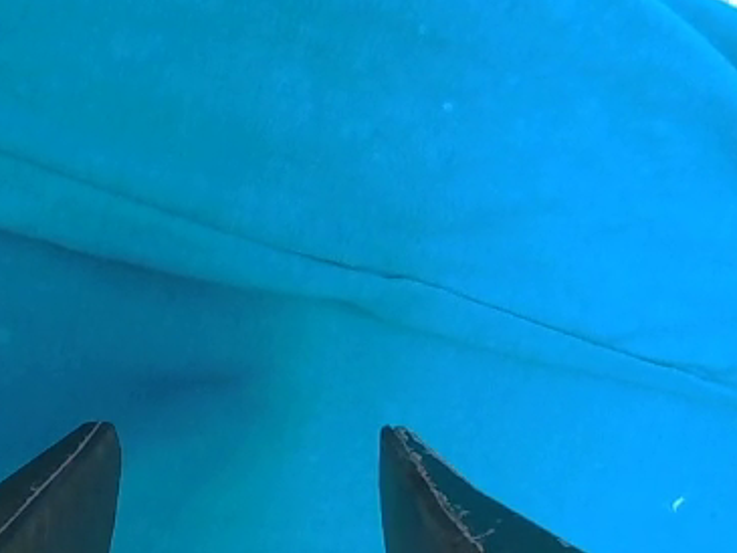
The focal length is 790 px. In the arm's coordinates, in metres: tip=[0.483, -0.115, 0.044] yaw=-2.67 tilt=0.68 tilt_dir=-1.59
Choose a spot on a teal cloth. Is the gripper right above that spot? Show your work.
Teal cloth: at (239, 142)
Where the gripper would land: (208, 394)
Error right in the image ~ 0.007 m
Error up in the image ~ 0.054 m
Image right, in the arm's axes = (cos(yaw), sin(yaw)) = (cos(-2.67), sin(-2.67)) = (-0.891, -0.454)
Image up, in the arm's axes = (-sin(yaw), cos(yaw)) = (0.454, -0.891)
Move = error right * image right + error up * image up = 0.007 * (-0.891, -0.454) + 0.054 * (0.454, -0.891) = (0.018, -0.051) m
Goal = tip + move = (0.483, -0.115) + (0.018, -0.051) = (0.501, -0.166) m
Distance to move = sqrt(0.018**2 + (-0.051)**2) = 0.054 m
Lined up (within 0.02 m)? 0.054 >= 0.02, so no
